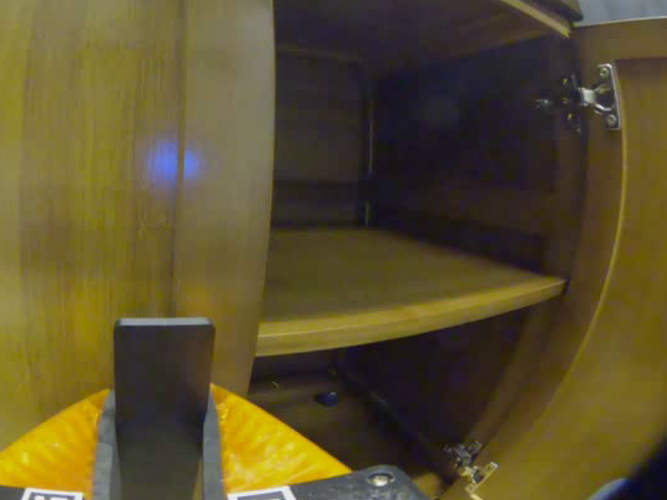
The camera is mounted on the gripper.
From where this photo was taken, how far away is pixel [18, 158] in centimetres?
approximately 10.6 centimeters
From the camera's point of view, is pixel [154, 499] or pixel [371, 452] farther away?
pixel [371, 452]
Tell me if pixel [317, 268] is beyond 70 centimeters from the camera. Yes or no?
no
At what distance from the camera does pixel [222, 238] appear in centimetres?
approximately 14.7 centimeters
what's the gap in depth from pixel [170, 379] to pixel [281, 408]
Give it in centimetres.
approximately 42.6 centimeters
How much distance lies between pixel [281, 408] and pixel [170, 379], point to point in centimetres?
approximately 47.4 centimeters
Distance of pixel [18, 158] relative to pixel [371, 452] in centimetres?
approximately 51.2 centimeters
